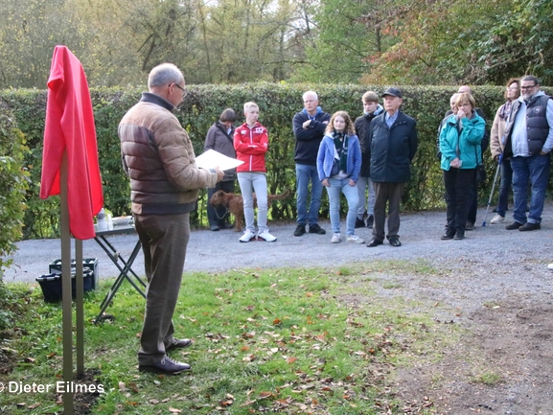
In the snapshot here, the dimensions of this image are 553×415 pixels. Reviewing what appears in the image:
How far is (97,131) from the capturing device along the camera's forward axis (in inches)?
423

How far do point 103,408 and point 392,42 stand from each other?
80.0ft

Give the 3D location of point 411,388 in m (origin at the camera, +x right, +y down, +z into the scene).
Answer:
(0.98, 1.32, 4.37)

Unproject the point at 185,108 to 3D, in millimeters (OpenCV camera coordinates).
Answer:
(-1681, -1823, 11112)

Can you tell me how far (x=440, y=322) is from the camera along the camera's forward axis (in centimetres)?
568

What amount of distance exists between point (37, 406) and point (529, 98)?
8671 mm

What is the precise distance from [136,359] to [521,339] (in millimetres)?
3302

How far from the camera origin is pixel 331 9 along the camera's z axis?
26.0 metres

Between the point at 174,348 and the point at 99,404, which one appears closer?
the point at 99,404

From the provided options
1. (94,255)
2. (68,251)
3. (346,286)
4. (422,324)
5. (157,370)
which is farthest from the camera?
(94,255)

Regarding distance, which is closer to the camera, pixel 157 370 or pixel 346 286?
pixel 157 370

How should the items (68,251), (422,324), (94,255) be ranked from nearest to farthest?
1. (68,251)
2. (422,324)
3. (94,255)

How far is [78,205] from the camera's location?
12.6 ft

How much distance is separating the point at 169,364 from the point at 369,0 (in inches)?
930

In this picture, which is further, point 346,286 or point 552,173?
point 552,173

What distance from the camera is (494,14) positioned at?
1849 cm

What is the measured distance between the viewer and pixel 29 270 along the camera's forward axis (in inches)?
323

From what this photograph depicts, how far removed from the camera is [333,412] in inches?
158

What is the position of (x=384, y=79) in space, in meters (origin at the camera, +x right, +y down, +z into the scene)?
(3.68, -4.37, 20.40)

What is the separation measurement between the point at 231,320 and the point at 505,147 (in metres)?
6.41

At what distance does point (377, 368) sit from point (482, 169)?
681cm

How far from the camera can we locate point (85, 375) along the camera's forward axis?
15.0 ft

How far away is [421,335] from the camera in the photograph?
5.35 metres
